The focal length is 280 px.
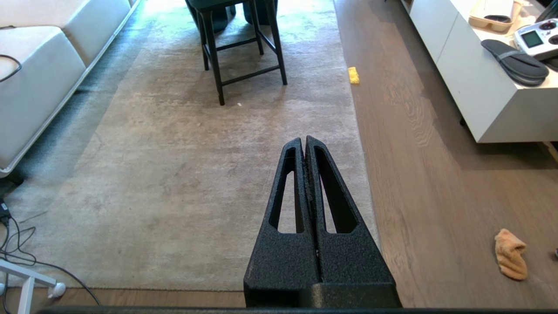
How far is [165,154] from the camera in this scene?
1412 millimetres

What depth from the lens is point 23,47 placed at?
1322 mm

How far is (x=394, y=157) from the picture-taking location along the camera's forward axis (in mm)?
1336

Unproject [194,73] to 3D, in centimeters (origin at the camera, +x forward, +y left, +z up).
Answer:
(181.0, 54.5, 57.9)

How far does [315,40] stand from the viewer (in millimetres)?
1973

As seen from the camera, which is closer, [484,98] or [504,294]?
[504,294]

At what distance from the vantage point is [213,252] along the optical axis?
3.619ft

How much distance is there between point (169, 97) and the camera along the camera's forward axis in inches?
66.10

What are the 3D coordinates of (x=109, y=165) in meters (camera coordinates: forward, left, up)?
(1.389, 0.838, -0.011)

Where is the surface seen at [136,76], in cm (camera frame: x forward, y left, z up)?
(183.1, 93.3, 56.8)

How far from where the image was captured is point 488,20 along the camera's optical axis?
3.909 ft

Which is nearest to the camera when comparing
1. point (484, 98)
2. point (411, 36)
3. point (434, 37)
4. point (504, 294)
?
point (504, 294)

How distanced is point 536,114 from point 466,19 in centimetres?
52.3

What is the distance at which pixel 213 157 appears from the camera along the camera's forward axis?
1.384 m

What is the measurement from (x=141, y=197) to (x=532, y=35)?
174.5 centimetres

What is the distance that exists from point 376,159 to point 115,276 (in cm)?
120.0

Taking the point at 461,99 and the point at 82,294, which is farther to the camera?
the point at 461,99

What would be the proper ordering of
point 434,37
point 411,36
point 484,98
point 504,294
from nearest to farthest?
1. point 504,294
2. point 484,98
3. point 434,37
4. point 411,36

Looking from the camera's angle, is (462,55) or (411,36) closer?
(462,55)

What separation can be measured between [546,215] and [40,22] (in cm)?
256.4

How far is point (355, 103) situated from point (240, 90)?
0.677m

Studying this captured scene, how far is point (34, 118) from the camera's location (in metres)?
1.332

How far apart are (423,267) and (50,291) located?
4.515ft
